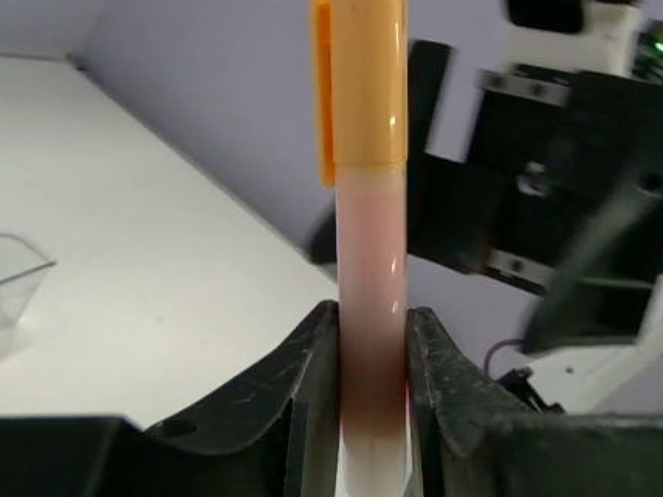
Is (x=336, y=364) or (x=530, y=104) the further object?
(x=530, y=104)

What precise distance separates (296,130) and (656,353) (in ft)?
1.84

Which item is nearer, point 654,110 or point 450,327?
point 654,110

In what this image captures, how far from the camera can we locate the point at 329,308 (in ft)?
0.45

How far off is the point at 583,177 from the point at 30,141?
614mm

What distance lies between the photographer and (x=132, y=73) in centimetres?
94.5

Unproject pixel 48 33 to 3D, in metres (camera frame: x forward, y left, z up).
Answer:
(0.884, 0.390, 0.299)

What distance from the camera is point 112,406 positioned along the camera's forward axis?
46.7 cm

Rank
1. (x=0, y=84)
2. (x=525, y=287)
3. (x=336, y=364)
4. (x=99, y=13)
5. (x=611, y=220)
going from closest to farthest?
(x=336, y=364) → (x=611, y=220) → (x=525, y=287) → (x=0, y=84) → (x=99, y=13)

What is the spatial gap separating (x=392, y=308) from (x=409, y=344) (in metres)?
0.02

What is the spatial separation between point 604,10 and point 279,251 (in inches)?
24.15

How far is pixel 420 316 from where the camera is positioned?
12.7 cm

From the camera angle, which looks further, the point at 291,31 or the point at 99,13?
the point at 99,13

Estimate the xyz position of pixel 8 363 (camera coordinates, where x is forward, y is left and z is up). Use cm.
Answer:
(44.7, 22.4, -8.0)

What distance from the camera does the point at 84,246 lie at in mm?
595

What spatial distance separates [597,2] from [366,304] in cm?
19.7

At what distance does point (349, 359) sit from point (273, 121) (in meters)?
0.81

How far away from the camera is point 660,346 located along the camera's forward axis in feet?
1.71

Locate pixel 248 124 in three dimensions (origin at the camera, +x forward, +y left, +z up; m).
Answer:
(0.901, 0.118, 0.180)

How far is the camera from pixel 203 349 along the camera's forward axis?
22.74 inches

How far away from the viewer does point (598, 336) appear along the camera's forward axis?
8.20 inches

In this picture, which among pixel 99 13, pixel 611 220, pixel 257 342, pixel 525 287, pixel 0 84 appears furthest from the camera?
pixel 99 13

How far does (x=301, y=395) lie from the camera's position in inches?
3.56
